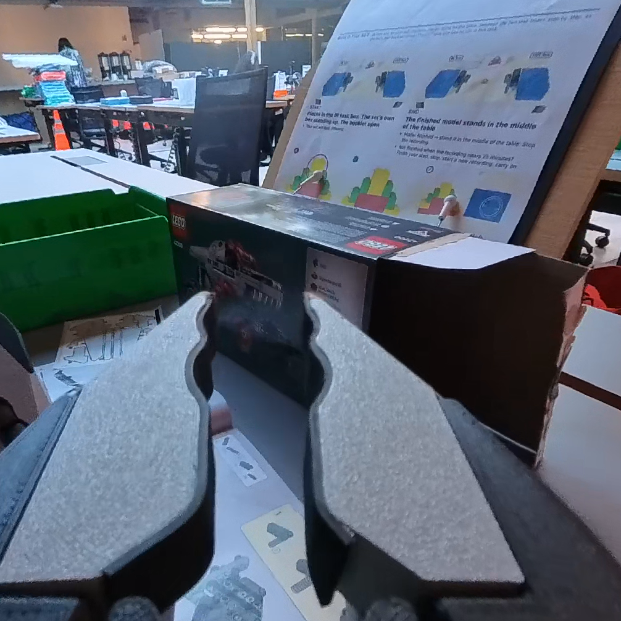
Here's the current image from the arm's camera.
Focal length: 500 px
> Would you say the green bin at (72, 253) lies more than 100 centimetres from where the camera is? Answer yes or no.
No.
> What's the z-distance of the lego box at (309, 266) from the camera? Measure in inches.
About 13.9 inches.
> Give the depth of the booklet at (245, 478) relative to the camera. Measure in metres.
Around 0.327 metres.
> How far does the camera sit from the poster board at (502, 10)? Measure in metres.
0.457 metres or so.
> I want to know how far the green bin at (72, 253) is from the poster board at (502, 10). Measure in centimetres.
Roughly 46.0 centimetres in a straight line.
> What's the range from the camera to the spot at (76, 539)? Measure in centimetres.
Estimated at 6.3 centimetres.
